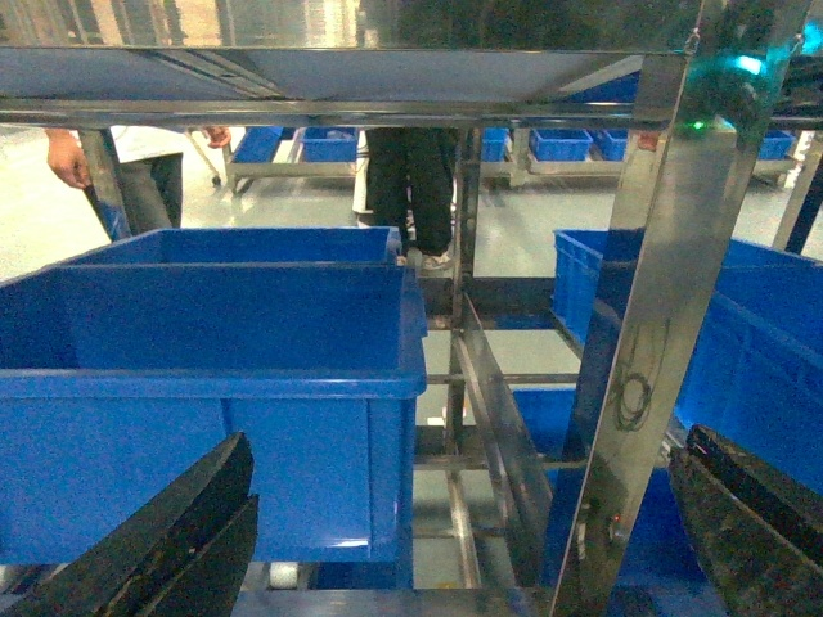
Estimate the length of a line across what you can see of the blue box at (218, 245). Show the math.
Actual span ≈ 47.5 cm
Edges: (103, 246), (400, 245)
Span in the image = √((400 − 103)² + (246 − 245)²) = 297 px
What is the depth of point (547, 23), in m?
0.170
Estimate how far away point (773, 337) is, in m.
0.435
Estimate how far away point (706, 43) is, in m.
0.176
